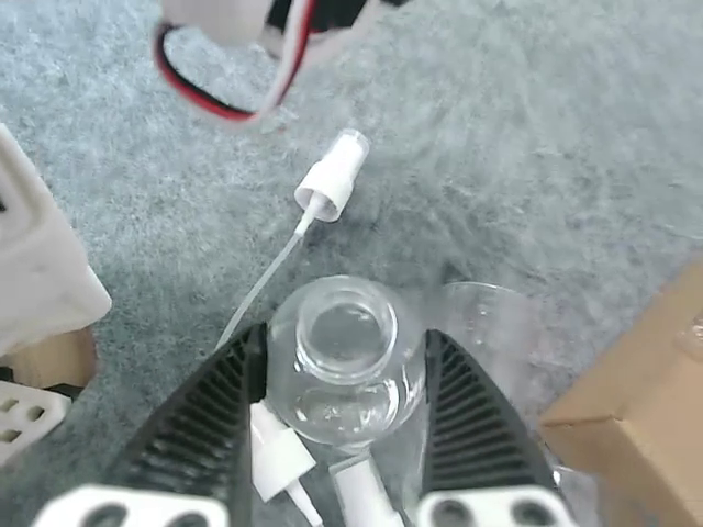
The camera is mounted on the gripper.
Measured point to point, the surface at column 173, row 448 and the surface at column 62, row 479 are 121 millimetres apart.
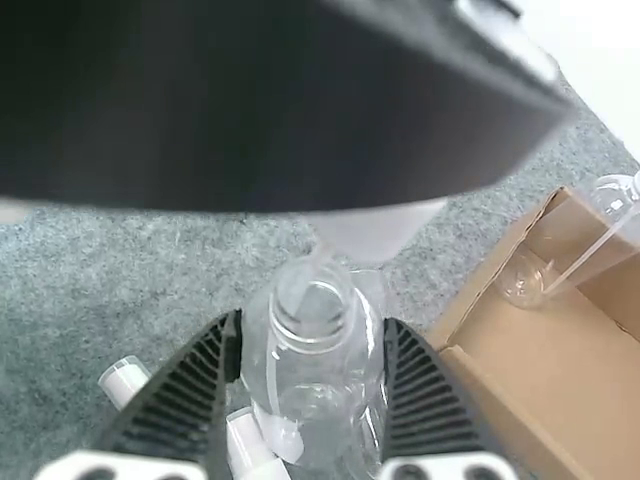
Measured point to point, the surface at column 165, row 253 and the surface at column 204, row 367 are 135 millimetres apart.
